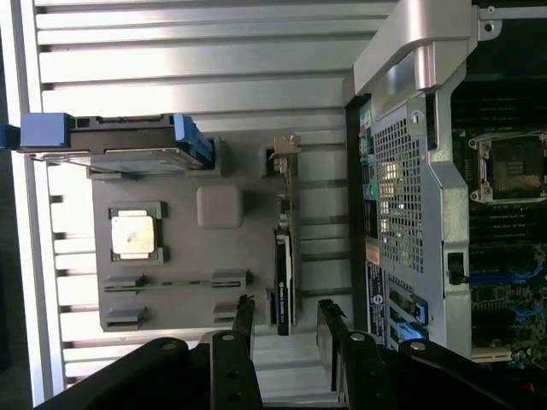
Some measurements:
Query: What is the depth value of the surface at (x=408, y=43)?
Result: 20.4 centimeters
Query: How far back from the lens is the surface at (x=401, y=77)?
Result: 24.7 centimeters
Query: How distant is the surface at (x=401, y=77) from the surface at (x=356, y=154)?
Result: 10.9 centimeters
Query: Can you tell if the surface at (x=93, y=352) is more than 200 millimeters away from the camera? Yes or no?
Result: yes
